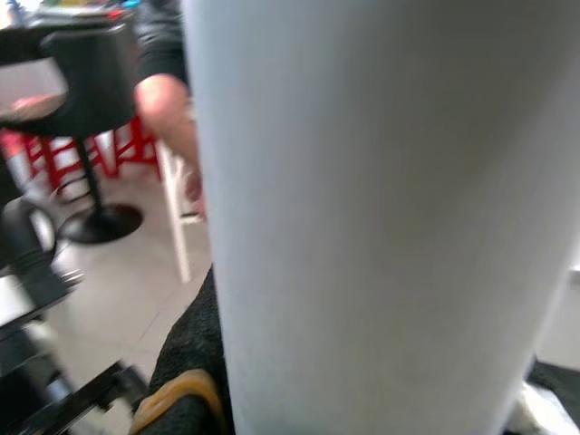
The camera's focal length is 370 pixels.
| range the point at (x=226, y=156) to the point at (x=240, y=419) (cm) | 5 |
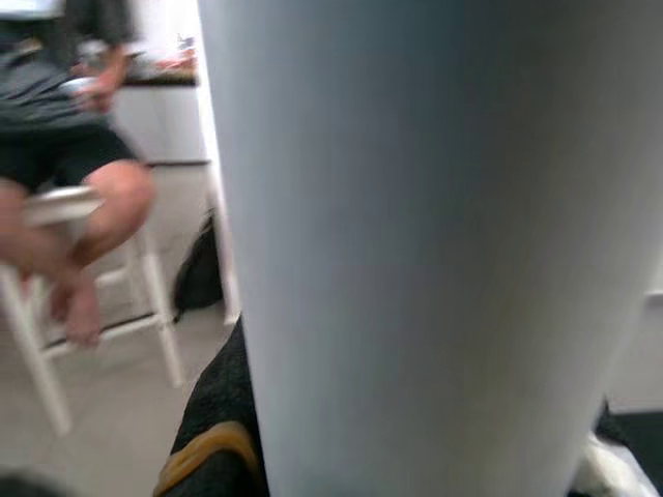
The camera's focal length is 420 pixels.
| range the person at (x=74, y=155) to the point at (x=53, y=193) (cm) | 9 |
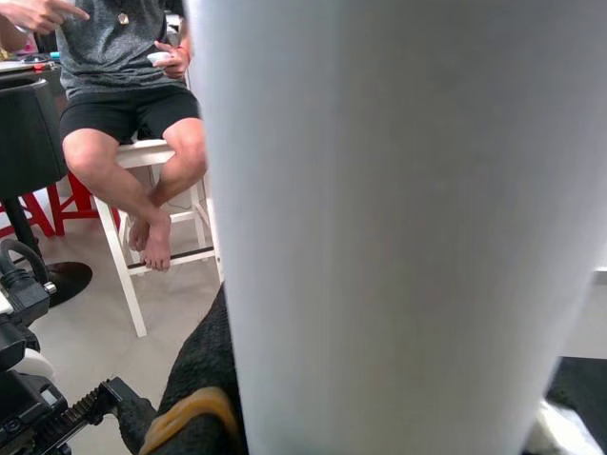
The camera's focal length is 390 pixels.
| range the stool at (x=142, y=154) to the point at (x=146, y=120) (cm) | 10 |
